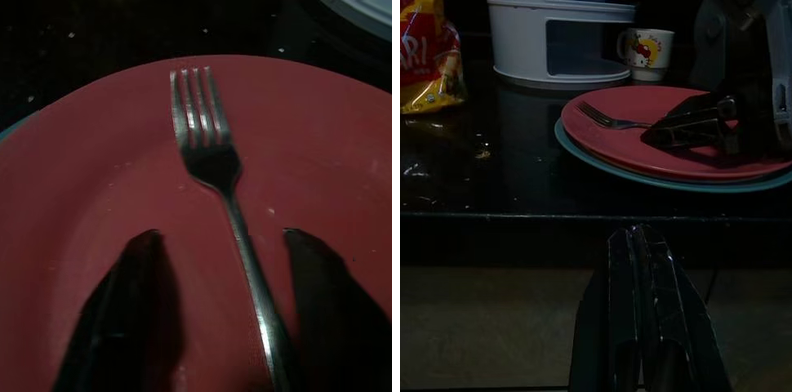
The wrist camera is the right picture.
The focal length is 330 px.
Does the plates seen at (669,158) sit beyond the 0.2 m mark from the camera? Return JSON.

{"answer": true}

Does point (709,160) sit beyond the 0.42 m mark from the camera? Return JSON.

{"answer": false}

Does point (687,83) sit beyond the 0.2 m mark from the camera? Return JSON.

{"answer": true}

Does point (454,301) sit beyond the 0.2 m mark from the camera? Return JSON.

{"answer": true}

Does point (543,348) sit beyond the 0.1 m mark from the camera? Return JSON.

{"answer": true}

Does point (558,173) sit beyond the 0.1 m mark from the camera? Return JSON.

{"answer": true}

